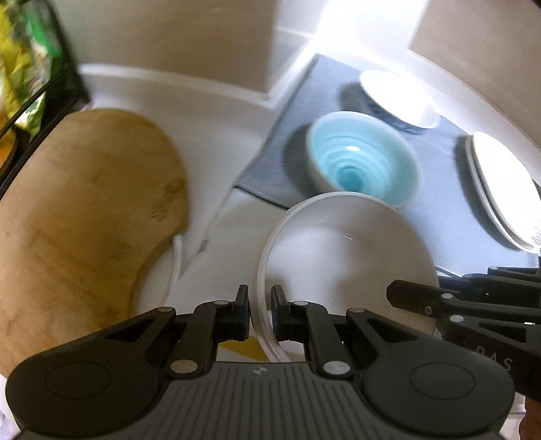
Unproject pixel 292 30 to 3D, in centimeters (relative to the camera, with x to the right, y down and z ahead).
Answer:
(2.5, -20.4, 22.3)

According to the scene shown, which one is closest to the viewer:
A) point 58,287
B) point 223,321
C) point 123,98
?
point 223,321

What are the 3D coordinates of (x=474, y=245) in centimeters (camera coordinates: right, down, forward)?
(27.3, 3.2, 26.6)

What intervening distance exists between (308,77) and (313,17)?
96 millimetres

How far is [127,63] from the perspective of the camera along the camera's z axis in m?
0.26

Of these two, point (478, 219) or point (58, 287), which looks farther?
point (478, 219)

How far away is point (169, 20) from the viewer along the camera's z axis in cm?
19.3

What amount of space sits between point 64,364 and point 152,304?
0.543 ft

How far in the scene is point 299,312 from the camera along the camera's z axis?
0.321 ft

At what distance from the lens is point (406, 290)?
0.460ft

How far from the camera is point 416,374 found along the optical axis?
49 millimetres

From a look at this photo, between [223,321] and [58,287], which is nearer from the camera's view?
[223,321]

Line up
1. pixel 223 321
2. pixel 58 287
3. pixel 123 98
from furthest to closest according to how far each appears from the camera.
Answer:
pixel 123 98
pixel 58 287
pixel 223 321

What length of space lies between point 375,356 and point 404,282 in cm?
9.9

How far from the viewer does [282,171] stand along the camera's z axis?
27.4 centimetres

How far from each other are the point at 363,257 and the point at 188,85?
258 mm

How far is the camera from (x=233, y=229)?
0.24 meters

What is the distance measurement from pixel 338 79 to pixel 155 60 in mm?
270

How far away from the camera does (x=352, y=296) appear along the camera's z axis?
0.17m

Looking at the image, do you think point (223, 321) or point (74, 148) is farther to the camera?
point (74, 148)

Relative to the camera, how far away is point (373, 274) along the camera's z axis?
17.2 centimetres

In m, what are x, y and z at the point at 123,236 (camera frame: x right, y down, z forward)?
(-0.137, 0.014, 0.214)

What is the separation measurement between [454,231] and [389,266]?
184 mm
